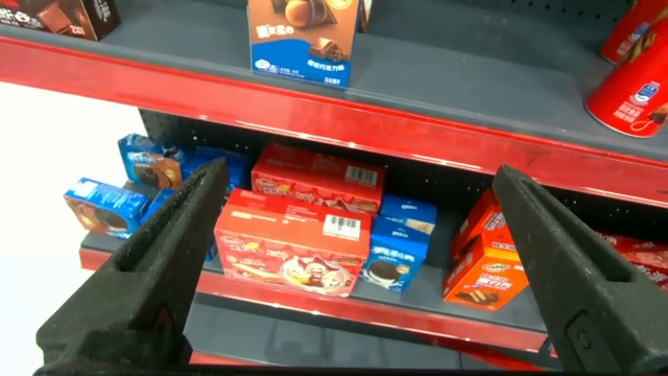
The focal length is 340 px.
distance from camera to the red box at x=297, y=245:
51 cm.
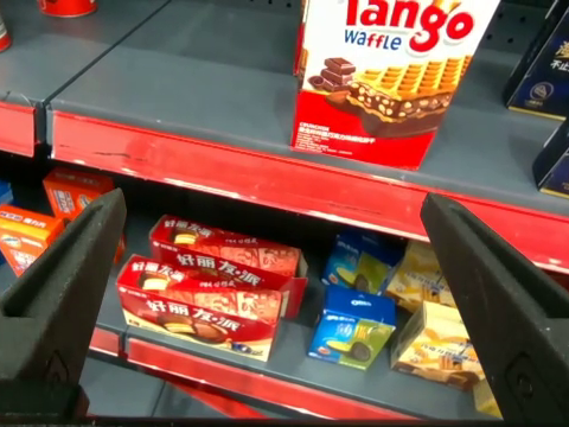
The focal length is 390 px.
distance from camera to the red price strip at x=225, y=160:
30 cm.
